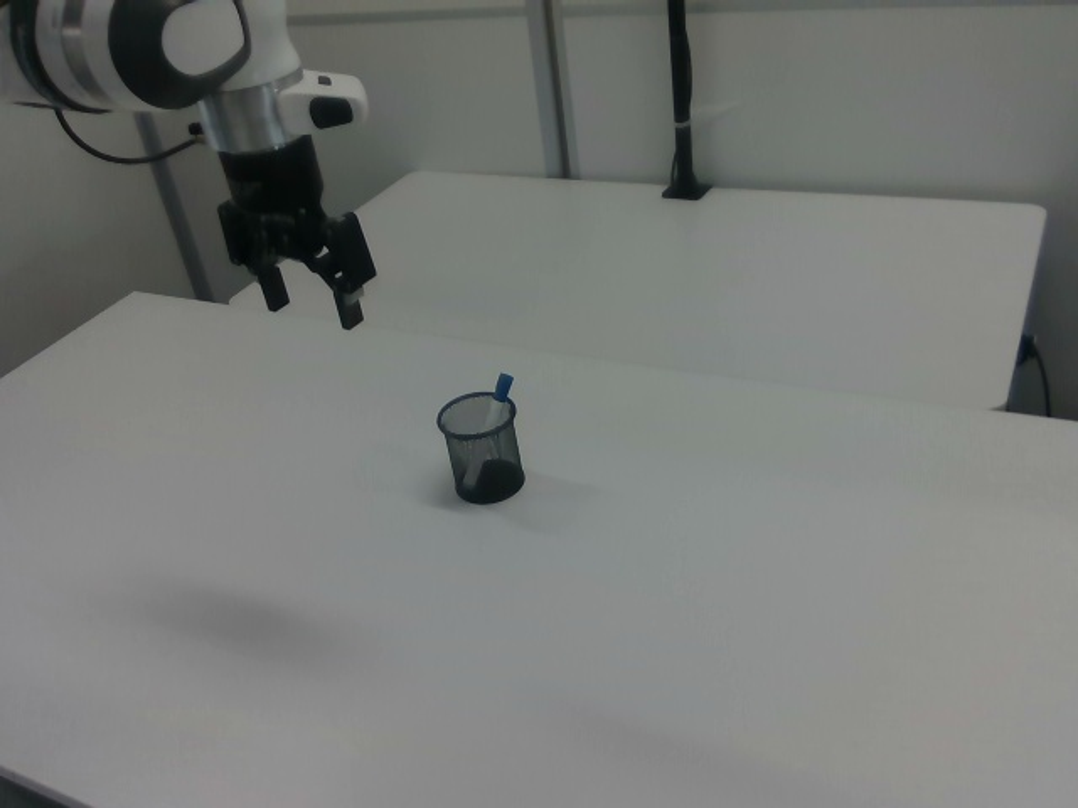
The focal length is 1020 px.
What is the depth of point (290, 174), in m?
0.811
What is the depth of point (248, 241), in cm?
92.4
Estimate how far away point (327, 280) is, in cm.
85.9
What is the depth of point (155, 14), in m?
0.658
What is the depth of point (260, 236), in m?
0.865
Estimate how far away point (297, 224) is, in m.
0.843
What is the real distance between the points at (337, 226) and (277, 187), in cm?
5.5
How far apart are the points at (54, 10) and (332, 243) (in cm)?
25.3
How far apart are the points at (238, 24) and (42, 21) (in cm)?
12.5
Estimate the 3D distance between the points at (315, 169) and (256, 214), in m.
0.061
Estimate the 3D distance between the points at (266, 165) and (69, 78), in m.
0.155
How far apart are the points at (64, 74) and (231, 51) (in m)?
0.110
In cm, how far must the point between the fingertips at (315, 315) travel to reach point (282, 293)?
4.5
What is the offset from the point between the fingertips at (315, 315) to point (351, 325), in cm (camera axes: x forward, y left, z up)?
-3.1, -3.7, -1.1
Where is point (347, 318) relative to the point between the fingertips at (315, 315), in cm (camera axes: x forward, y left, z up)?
-3.6, -3.5, -0.6
